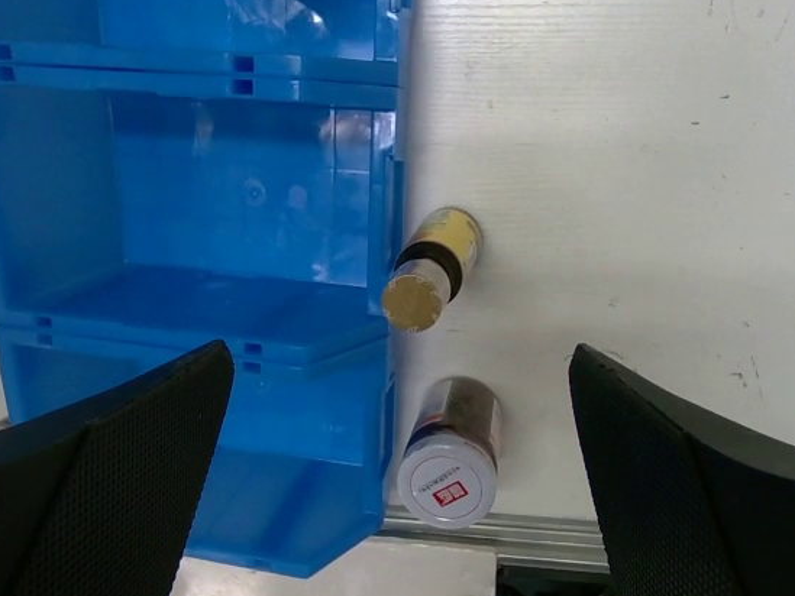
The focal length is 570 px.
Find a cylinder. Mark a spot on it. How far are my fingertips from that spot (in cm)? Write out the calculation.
Where the fingertips would meet: at (399, 353), depth ≈ 14.9 cm
Cylinder: at (446, 476), depth ≈ 34.3 cm
Ahead = object depth − fingertip depth = 34.3 − 14.9 = 19.4 cm
Right of the fingertips ≈ 2.0 cm
Down from the fingertips ≈ 9.6 cm
Total distance = √(ahead² + right² + down²) = √(19.4² + 2.0² + 9.6²) = 21.7 cm
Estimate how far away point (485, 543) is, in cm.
46.7
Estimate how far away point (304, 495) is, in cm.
42.4
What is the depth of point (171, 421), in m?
0.114
